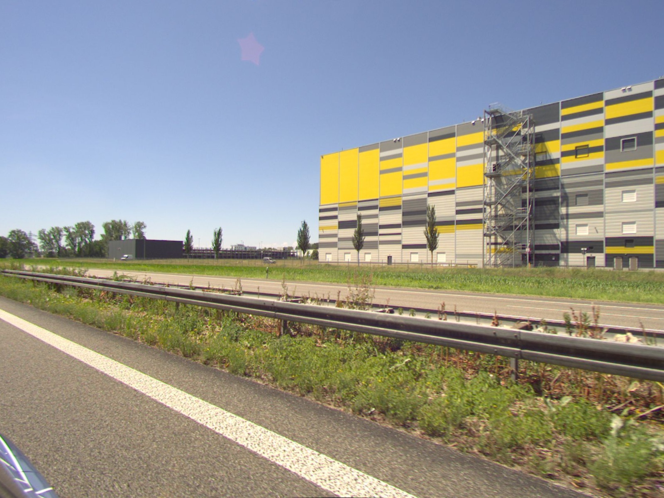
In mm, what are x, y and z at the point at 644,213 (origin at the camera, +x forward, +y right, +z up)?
(61584, 47218, 5199)

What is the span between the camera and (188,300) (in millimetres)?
8955

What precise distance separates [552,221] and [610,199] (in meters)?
8.87

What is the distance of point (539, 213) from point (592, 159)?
11.4m

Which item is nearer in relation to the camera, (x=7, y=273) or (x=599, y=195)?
(x=7, y=273)

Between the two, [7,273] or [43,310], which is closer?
[43,310]

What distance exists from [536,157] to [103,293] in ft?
246

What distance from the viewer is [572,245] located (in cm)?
6809

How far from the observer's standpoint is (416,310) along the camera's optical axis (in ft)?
39.4

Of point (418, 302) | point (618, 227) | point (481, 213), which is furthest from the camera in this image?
point (481, 213)

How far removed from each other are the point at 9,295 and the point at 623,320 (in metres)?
19.1

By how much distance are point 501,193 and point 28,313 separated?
77496mm

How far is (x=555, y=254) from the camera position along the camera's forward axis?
2755 inches

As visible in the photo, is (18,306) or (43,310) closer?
(43,310)

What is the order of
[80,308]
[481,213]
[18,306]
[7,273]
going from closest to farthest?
1. [80,308]
2. [18,306]
3. [7,273]
4. [481,213]

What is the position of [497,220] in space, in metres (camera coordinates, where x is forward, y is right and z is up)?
(76.15, 30.83, 5.22)

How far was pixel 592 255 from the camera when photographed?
217ft

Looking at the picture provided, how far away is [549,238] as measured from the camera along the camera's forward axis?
2777 inches

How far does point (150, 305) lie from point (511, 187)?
235ft

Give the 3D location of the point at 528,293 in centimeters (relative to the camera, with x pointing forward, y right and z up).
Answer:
(2311, 1108, -244)

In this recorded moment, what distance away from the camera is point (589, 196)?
66.7m

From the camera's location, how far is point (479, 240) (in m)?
79.1

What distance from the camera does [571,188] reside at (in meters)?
68.4
